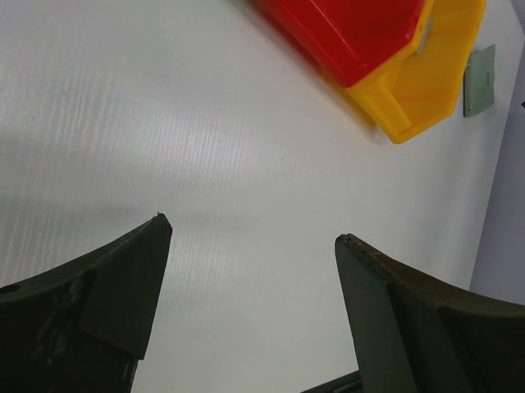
the yellow bin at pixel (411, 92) offset from fingertips along pointing direction - 26.2 centimetres
left or right from the gripper to the yellow bin - right
